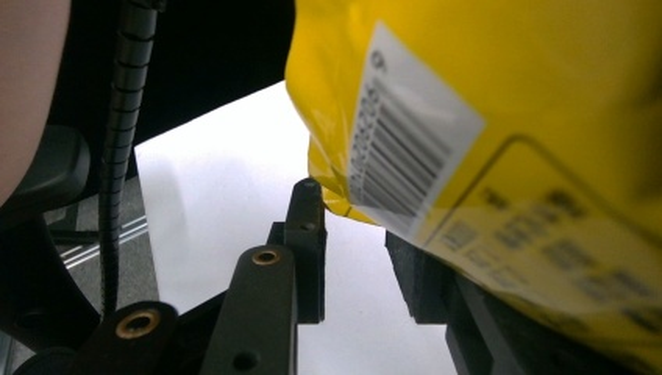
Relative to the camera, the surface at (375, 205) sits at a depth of 71 mm.
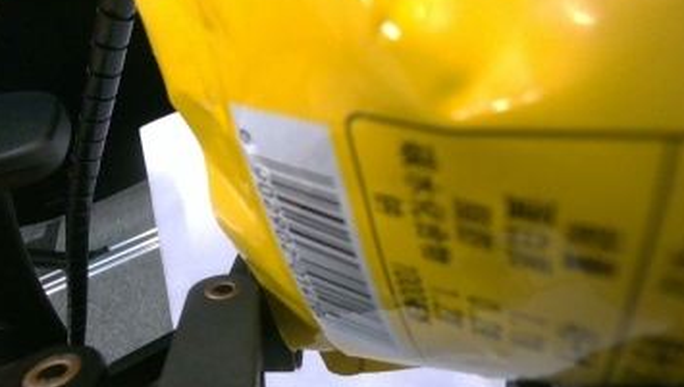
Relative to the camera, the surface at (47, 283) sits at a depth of 1086 mm.
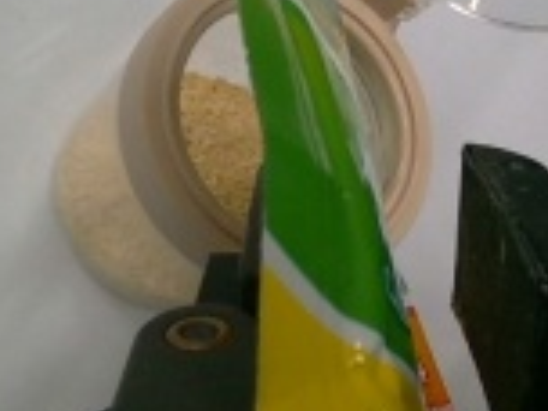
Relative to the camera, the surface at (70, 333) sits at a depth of 246 mm.
